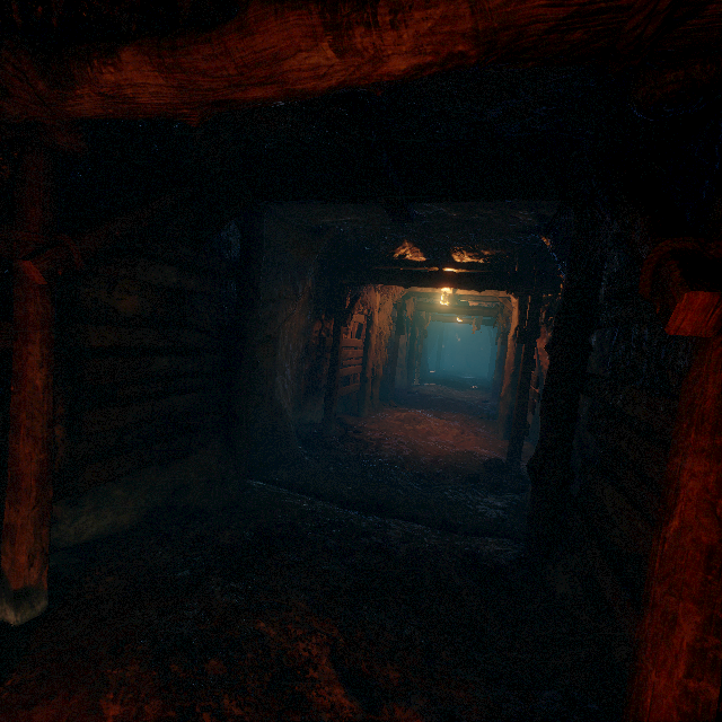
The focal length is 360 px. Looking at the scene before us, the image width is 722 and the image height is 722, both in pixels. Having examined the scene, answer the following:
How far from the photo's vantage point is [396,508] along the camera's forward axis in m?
5.50

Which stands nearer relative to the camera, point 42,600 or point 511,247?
point 42,600

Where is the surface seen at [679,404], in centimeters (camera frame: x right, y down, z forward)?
(132, 18, 150)

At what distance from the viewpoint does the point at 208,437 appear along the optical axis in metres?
4.93

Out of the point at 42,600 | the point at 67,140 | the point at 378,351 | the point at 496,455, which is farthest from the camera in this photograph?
the point at 378,351

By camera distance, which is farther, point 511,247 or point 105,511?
point 511,247

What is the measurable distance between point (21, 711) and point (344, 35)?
406 centimetres

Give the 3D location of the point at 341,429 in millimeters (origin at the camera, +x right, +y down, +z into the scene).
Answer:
(-525, 1815, 9602)

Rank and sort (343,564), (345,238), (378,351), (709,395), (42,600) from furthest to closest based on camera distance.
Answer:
(378,351), (345,238), (343,564), (42,600), (709,395)

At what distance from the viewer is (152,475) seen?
448 centimetres

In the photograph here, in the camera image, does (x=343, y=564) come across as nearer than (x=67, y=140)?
No

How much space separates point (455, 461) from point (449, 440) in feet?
6.91

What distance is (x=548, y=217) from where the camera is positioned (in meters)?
5.23

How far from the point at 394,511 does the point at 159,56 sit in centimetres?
545

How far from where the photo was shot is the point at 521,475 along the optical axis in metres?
7.09

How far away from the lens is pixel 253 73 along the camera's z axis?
1.71 m

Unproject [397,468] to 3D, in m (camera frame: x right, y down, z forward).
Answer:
(0.70, 2.07, 6.94)

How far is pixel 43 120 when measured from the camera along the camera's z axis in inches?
87.3

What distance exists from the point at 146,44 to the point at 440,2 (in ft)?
4.74

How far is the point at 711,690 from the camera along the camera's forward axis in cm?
138

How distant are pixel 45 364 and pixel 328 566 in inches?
126

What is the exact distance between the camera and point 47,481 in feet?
9.61

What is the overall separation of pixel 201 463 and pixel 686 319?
5069mm
